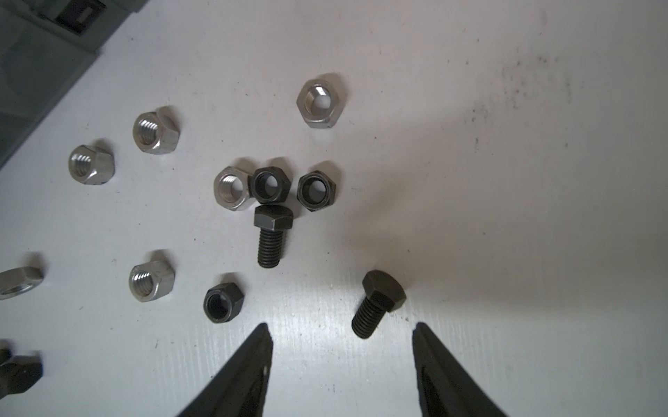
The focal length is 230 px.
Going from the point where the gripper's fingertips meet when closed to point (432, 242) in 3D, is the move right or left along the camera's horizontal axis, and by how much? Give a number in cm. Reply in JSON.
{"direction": "right", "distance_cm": 5.5}

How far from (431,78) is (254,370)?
0.161 m

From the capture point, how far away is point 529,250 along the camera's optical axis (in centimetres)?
13.1

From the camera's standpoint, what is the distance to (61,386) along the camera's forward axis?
7.21 inches

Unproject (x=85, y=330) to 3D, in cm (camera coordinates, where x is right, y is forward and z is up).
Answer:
(-19.5, 18.0, -9.1)

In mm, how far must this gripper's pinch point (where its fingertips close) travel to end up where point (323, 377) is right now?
78

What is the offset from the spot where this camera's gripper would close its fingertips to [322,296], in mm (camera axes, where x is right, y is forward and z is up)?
(-11, 56, -5)

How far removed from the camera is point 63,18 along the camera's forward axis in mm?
151

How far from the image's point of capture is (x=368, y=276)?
138 mm

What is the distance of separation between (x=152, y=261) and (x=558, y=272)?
0.830 ft

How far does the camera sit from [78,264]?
0.181m

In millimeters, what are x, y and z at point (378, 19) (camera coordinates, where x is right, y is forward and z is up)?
(24, 144, 107)

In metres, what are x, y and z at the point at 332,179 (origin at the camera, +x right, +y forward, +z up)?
(-0.004, 0.149, 0.015)

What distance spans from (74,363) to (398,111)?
11.68 inches

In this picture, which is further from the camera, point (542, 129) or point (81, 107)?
point (81, 107)

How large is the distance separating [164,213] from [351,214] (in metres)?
0.136

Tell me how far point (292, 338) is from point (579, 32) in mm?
237

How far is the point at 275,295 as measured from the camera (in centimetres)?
15.6

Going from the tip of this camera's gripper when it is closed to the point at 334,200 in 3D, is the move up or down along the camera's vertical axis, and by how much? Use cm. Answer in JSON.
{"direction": "up", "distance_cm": 5.3}

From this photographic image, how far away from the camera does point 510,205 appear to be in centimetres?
13.3

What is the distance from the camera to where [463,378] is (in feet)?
0.222

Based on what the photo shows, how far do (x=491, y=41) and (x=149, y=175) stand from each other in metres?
0.239

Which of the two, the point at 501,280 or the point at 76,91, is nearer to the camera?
the point at 501,280

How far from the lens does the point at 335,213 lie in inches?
5.86

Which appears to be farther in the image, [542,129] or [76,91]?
[76,91]
